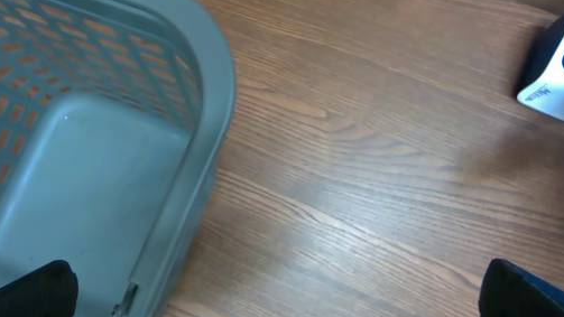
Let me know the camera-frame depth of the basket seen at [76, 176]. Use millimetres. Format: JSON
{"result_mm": 435}

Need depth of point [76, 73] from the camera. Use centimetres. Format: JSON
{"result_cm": 37}

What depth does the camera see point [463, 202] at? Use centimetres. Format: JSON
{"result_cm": 47}

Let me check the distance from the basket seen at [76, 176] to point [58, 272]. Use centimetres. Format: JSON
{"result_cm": 40}

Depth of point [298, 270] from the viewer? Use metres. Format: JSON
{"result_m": 0.45}

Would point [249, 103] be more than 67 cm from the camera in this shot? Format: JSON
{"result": false}

